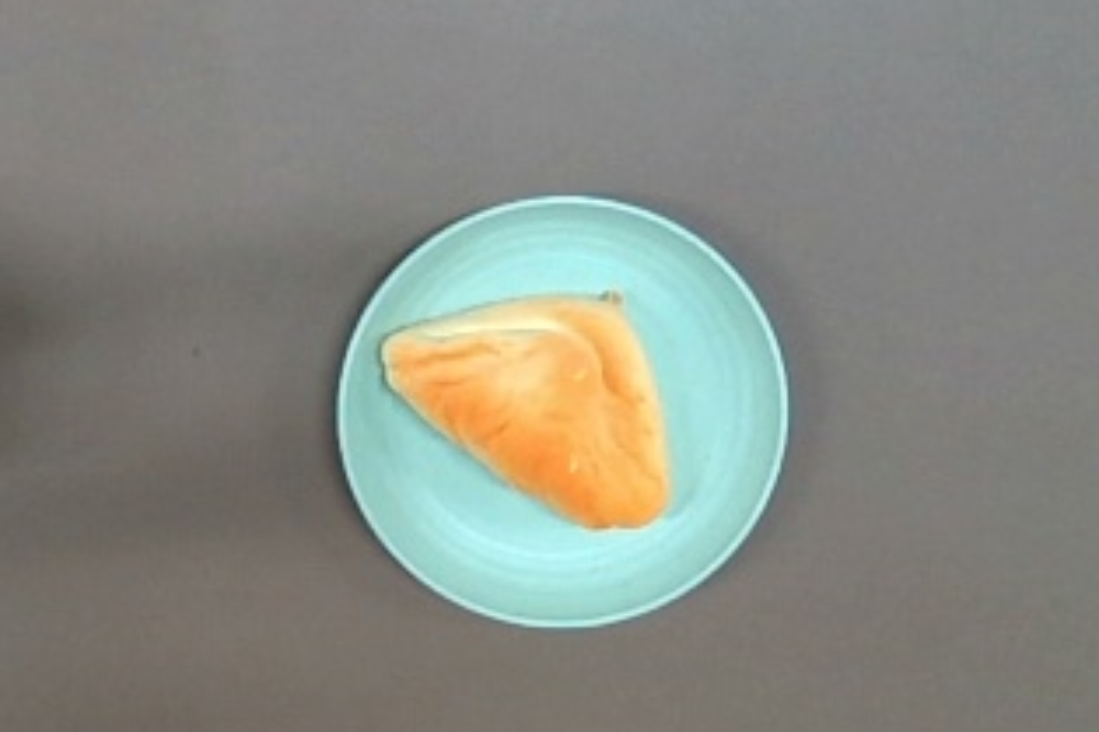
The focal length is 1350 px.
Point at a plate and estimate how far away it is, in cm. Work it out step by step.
Pixel: (505, 558)
Edge pixels: (337, 411), (785, 411)
Span in the image = 785 - 337 = 448 px
Real span: about 20.0 cm
Depth = focal length * real span / span in the image = 1350 * 20.0 / 448 = 60.3 cm
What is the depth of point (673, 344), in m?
0.602
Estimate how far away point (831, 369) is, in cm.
61.0
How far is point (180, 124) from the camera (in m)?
0.608
